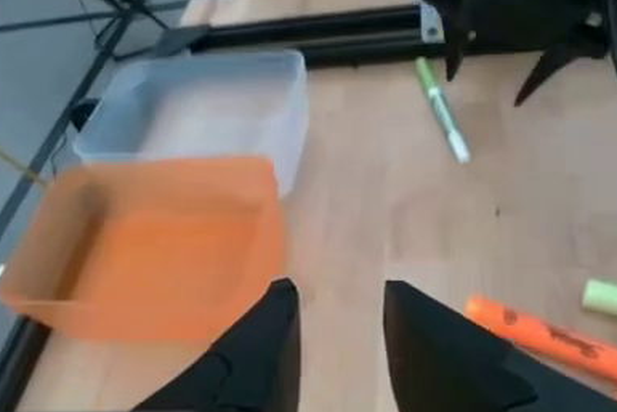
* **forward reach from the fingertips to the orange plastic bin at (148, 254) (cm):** 29.0
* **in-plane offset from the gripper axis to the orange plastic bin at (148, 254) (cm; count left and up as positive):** [12.5, -12.5]
